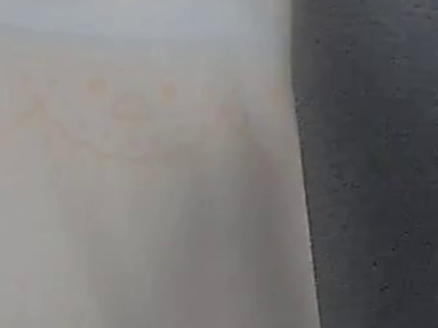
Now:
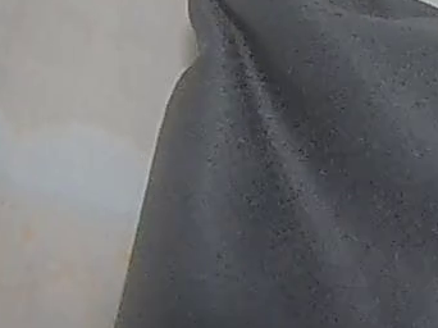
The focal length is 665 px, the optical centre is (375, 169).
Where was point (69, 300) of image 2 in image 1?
out of view
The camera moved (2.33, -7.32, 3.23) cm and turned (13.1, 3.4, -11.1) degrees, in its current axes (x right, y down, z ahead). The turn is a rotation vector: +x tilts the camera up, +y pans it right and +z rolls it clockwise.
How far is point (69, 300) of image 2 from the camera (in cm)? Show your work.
Match in image 1: out of view, so can't triangulate
Depth ≈ 10.5 cm
